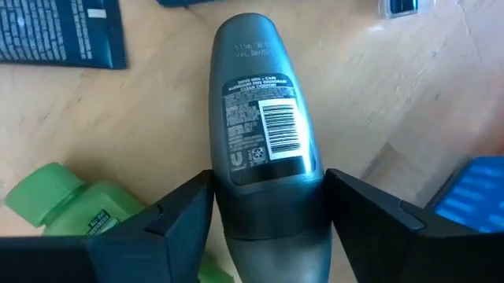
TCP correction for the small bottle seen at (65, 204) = Left: 83 mm / down: 3 mm.
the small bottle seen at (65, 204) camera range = 99 mm.
